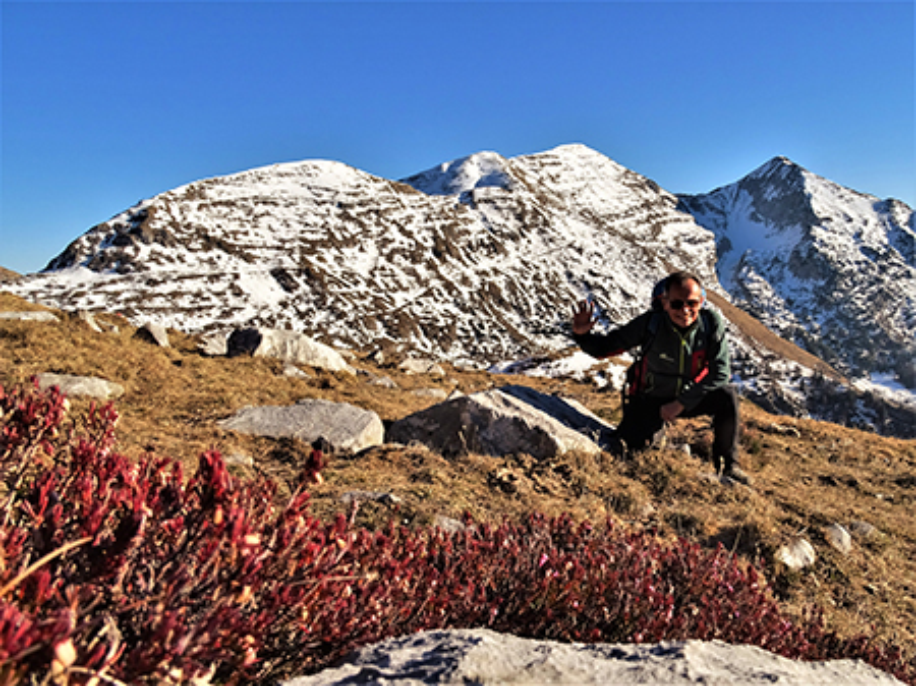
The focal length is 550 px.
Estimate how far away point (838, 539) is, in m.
5.617
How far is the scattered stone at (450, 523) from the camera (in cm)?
448.4
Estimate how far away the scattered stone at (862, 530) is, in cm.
613.3
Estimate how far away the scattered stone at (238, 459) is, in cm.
597.3
